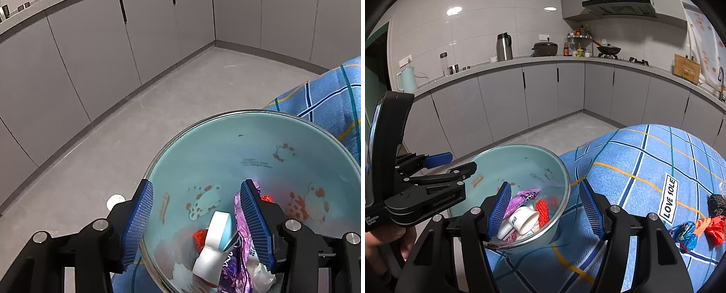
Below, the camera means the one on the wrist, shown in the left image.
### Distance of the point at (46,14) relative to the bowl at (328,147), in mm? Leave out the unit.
1032

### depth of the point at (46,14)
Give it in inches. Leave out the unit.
25.6

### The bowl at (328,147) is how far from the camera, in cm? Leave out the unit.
19.5

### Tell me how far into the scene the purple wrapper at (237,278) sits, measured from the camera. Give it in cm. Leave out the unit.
18.2

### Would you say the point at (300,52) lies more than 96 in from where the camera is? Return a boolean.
False

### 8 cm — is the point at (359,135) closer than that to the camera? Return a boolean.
False

